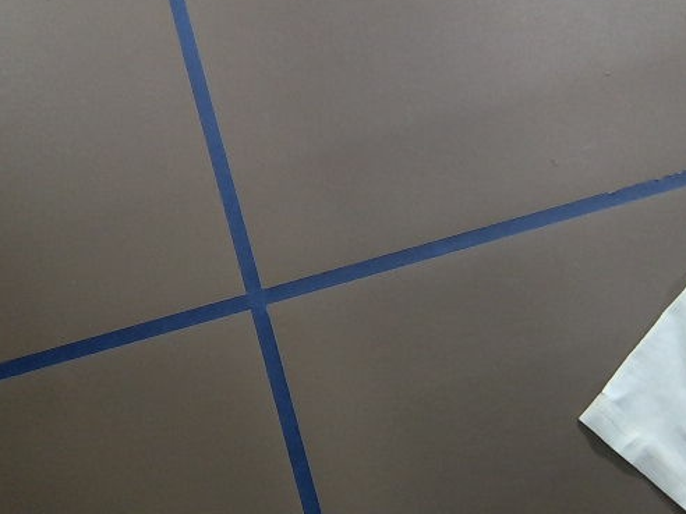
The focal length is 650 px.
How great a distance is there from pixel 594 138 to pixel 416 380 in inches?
7.58

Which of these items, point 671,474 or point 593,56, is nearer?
point 671,474

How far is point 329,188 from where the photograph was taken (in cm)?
41.2

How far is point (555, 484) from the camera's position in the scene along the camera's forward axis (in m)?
0.375

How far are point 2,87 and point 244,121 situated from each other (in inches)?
6.21

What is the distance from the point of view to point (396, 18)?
1.414 ft

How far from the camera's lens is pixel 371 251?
40.4cm

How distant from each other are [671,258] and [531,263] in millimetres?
88

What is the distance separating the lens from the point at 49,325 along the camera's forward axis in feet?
1.314

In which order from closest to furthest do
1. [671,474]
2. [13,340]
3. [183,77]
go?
[671,474] → [13,340] → [183,77]

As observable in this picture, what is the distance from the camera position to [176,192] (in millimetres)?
413

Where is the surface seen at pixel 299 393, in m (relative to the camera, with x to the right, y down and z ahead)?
(-0.026, 0.082, 0.389)

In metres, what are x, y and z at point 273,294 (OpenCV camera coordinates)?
(-0.042, 0.023, 0.400)

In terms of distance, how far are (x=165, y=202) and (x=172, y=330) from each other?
0.265ft

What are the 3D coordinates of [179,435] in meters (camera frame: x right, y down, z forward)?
(-0.097, 0.106, 0.386)

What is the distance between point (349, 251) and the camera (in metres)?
0.404

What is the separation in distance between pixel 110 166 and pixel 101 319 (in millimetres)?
97

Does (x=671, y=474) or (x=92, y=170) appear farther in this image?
(x=92, y=170)

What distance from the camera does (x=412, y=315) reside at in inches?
15.58

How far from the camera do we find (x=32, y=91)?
0.428 meters

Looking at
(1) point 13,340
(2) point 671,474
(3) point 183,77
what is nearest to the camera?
(2) point 671,474

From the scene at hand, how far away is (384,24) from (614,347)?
253mm
